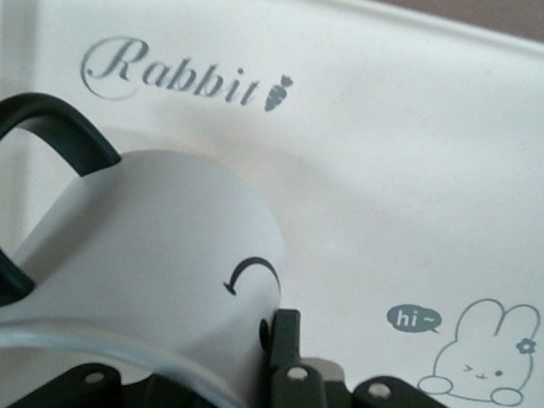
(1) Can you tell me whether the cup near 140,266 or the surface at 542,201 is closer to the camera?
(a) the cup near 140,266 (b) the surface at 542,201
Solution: a
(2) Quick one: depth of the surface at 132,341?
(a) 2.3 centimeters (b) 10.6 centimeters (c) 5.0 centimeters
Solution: b
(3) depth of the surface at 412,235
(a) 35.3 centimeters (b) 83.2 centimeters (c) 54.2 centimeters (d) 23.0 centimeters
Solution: d
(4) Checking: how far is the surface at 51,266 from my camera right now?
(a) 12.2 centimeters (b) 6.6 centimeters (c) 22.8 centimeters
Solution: a
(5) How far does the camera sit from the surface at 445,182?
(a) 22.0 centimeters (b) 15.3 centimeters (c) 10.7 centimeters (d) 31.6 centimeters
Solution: a
